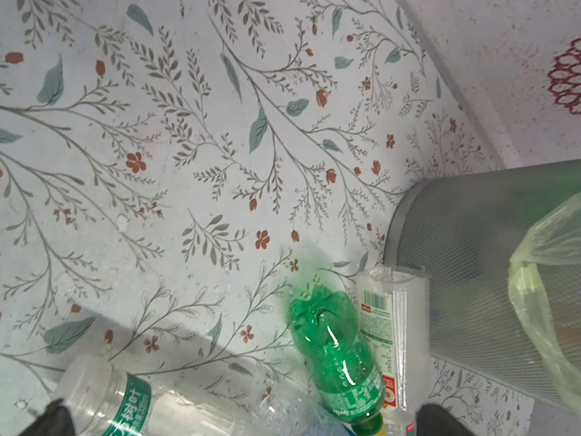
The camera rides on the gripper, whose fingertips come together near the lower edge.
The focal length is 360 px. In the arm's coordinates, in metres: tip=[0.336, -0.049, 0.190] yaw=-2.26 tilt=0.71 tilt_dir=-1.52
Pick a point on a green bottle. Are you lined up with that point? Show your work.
Green bottle: at (321, 314)
Going straight down, the gripper lands at: (98, 295)
Gap right in the picture ≈ 0.171 m
Gap up in the picture ≈ -0.028 m
Picture right, in the arm's axes = (cos(yaw), sin(yaw)) = (cos(-2.26), sin(-2.26)) = (-0.636, -0.772)
Picture up, in the arm's axes = (-sin(yaw), cos(yaw)) = (0.772, -0.636)
Move = gap right · picture right + gap up · picture up = 0.171 · (-0.636, -0.772) + (-0.028) · (0.772, -0.636) = (-0.130, -0.114) m
New position = tip + move = (0.336, -0.049) + (-0.130, -0.114) = (0.206, -0.163) m
Length of the move = √((-0.130)² + (-0.114)²) = 0.173 m
Lined up (within 0.02 m)? 0.173 ≥ 0.02, so no
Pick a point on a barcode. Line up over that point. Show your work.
Barcode: at (375, 301)
Going straight down, the gripper lands at: (98, 295)
Gap right in the picture ≈ 0.248 m
Gap up in the picture ≈ -0.027 m
Picture right, in the arm's axes = (cos(yaw), sin(yaw)) = (cos(-2.26), sin(-2.26)) = (-0.636, -0.772)
Picture up, in the arm's axes = (-sin(yaw), cos(yaw)) = (0.772, -0.636)
Move = gap right · picture right + gap up · picture up = 0.248 · (-0.636, -0.772) + (-0.027) · (0.772, -0.636) = (-0.179, -0.174) m
New position = tip + move = (0.336, -0.049) + (-0.179, -0.174) = (0.157, -0.223) m
Length of the move = √((-0.179)² + (-0.174)²) = 0.250 m
Lined up before moving (within 0.02 m)? 0.250 ≥ 0.02, so no
